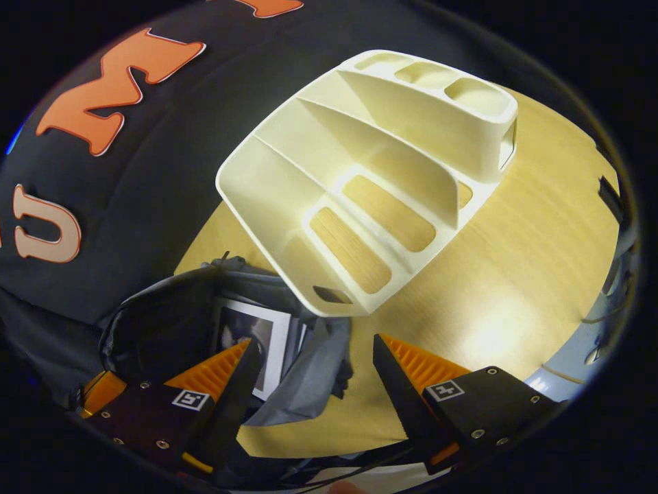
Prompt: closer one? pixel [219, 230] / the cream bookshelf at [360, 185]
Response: The cream bookshelf at [360, 185]

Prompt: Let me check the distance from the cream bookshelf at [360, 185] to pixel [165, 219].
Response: About 55.4cm

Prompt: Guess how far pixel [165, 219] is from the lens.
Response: About 51.0cm

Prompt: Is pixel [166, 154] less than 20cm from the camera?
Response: Nope

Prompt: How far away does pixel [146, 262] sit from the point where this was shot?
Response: About 57.5cm

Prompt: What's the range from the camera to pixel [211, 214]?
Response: About 60.6cm

